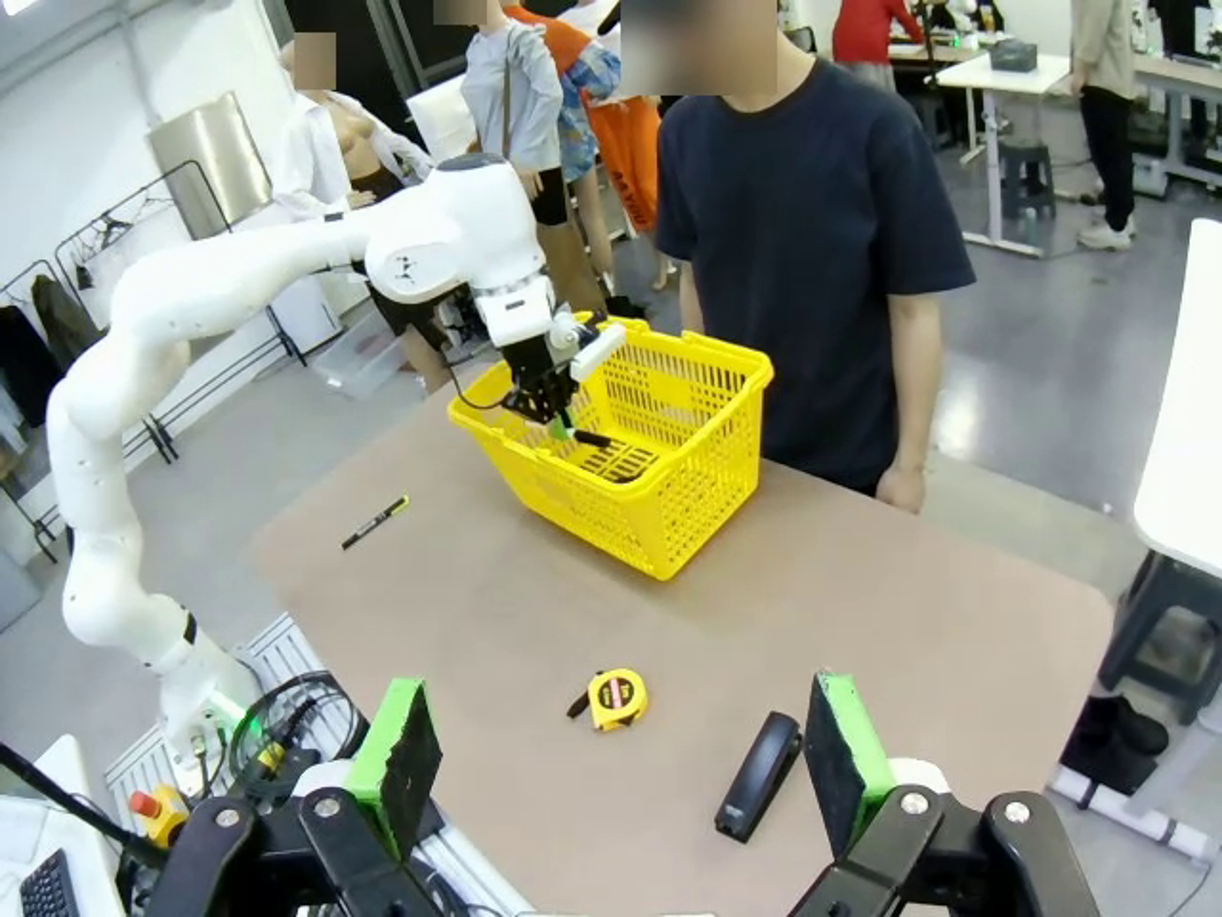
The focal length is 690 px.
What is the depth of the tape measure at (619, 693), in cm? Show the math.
Actual size ~ 6.9 cm
Edges: (594, 725), (637, 673)
Apparent size = sqrt((637 - 594)**2 + (725 - 673)**2) = 67 px
Distance = focal length * actual size / apparent size = 690 * 6.9 / 67 = 71.1 cm
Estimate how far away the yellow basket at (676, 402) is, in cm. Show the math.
Actual size ~ 27.6 cm
Edges: (559, 526), (663, 335)
Apparent size = sqrt((663 - 559)**2 + (526 - 335)**2) = 217 px
Distance = focal length * actual size / apparent size = 690 * 27.6 / 217 = 87.8 cm
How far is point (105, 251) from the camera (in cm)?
319.2
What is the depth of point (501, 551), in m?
0.93
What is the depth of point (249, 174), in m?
3.65
